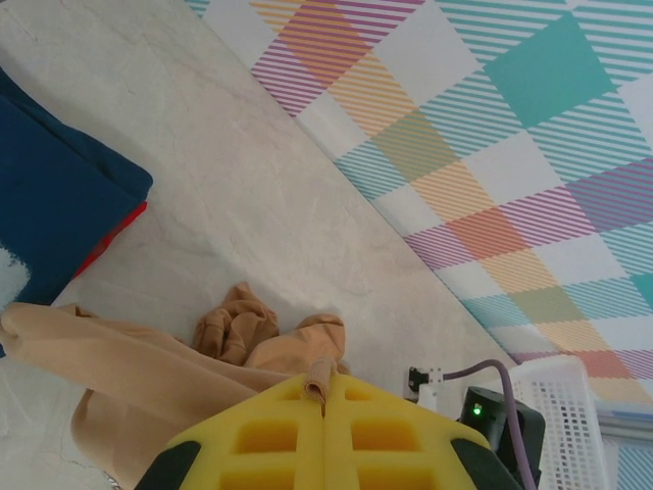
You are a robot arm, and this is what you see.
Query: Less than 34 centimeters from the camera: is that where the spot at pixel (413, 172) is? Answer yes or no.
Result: no
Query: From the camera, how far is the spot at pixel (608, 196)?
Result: 45.6 centimeters
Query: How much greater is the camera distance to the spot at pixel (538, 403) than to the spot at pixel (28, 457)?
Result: 43.1 centimeters
